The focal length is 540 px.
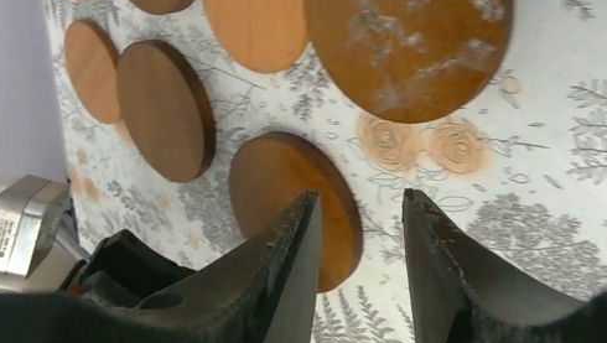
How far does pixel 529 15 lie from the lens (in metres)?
0.205

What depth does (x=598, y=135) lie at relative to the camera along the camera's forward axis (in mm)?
204

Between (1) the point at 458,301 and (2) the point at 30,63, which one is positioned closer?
(1) the point at 458,301

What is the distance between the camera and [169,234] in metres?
0.499

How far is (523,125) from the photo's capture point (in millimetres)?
225

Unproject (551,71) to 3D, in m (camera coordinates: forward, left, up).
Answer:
(0.207, -0.102, 0.041)

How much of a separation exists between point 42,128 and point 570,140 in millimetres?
609

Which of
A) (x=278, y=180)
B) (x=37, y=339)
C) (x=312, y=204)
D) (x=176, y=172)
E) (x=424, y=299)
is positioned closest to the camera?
(x=37, y=339)

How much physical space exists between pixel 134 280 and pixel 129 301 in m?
0.040

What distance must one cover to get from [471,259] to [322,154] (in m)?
0.233

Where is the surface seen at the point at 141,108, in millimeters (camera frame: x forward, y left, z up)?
(425, 123, 49)

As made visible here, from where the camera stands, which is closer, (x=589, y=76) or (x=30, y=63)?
(x=589, y=76)

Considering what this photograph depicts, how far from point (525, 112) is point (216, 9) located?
0.196 metres

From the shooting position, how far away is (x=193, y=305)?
0.073 m

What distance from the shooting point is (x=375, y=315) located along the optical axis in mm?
342

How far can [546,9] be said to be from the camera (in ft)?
0.655

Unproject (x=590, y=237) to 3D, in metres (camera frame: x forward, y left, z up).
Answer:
(0.223, -0.125, -0.029)

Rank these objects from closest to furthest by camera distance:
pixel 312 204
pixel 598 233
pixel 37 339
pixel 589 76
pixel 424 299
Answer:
pixel 37 339 < pixel 424 299 < pixel 312 204 < pixel 589 76 < pixel 598 233

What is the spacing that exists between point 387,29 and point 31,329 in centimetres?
22.8

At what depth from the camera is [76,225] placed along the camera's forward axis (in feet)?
2.197

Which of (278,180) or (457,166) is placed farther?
(278,180)

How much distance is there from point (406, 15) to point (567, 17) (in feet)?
0.225

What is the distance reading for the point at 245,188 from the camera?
369mm
